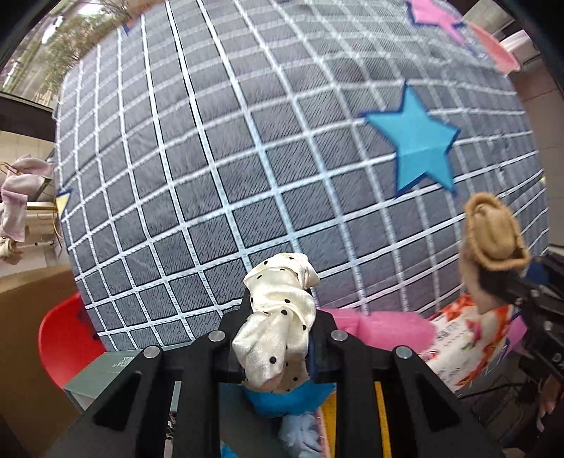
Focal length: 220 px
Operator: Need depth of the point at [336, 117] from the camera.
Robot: It's roughly 0.129 m from the lens.
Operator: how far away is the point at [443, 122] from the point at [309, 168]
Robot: Best guess: 0.134 m.
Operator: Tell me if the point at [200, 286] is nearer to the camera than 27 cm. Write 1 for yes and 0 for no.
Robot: 1
